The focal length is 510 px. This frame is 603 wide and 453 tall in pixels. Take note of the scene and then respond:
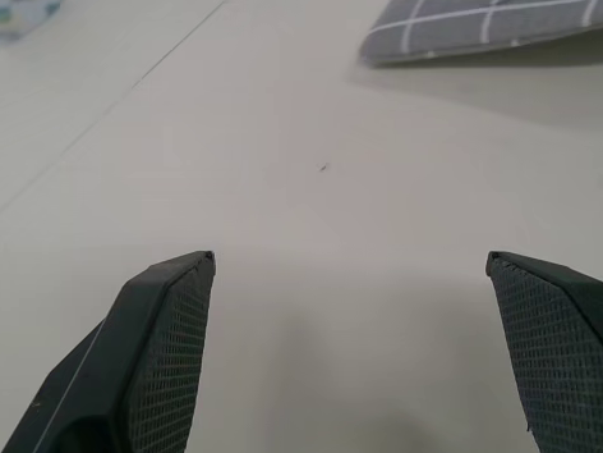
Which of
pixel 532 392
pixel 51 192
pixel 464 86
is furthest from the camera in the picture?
pixel 51 192

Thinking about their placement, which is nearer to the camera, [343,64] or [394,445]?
[394,445]

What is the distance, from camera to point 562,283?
0.076 m

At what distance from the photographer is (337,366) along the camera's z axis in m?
0.114

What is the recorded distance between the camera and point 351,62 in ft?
0.714

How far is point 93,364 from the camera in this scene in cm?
6.4

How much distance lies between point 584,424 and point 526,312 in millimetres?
22

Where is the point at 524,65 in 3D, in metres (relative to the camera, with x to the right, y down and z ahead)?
(0.076, -0.055, 0.172)

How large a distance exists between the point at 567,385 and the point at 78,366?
6.8cm

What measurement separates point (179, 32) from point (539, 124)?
10.44 inches

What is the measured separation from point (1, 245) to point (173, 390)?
230 millimetres

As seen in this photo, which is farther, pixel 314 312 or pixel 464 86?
pixel 464 86

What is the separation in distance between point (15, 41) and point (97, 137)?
1.106 ft

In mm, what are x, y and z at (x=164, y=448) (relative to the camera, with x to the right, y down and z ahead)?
(-19, 31, 71)

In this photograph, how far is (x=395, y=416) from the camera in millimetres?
94

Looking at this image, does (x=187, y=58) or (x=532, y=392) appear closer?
(x=532, y=392)

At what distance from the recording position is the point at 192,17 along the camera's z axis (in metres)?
0.354

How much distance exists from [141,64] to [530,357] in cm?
31.8

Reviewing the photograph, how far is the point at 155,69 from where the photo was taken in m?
0.320

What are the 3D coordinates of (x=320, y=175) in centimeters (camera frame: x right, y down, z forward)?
(0.7, -1.8, 18.0)

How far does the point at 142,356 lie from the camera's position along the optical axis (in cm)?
6.4

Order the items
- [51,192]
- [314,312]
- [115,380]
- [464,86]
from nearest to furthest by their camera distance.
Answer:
[115,380]
[314,312]
[464,86]
[51,192]

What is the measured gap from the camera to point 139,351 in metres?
0.065
